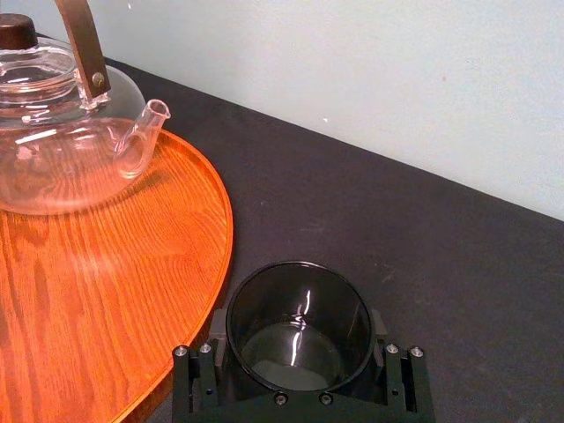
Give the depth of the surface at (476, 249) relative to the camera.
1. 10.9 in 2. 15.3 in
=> 1. 10.9 in
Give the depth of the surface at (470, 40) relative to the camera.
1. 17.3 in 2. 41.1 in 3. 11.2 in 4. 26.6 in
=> 3. 11.2 in
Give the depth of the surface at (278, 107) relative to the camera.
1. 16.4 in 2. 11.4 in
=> 1. 16.4 in
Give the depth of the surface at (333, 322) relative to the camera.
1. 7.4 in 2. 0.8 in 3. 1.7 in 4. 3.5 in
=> 1. 7.4 in
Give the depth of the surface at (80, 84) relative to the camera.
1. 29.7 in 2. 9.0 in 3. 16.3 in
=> 2. 9.0 in
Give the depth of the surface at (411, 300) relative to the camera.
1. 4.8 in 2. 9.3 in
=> 2. 9.3 in
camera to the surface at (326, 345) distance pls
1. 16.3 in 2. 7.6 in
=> 2. 7.6 in
